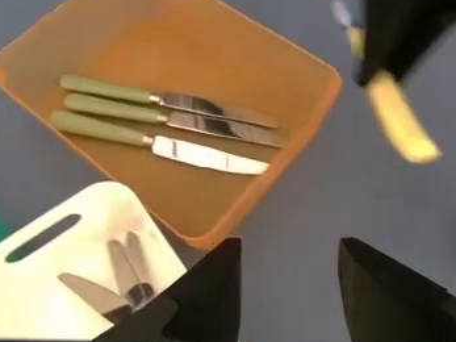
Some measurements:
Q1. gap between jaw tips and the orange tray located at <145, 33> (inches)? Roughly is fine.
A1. 16 in.

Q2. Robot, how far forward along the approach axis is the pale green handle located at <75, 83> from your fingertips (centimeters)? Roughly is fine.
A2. 32 cm.

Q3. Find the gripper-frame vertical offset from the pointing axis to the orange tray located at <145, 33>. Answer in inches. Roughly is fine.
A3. Up: 2 in.

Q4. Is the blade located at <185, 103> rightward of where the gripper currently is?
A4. No.

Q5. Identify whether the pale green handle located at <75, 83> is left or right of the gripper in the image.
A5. Left.

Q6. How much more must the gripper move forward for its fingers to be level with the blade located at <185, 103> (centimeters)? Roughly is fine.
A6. 32 cm.

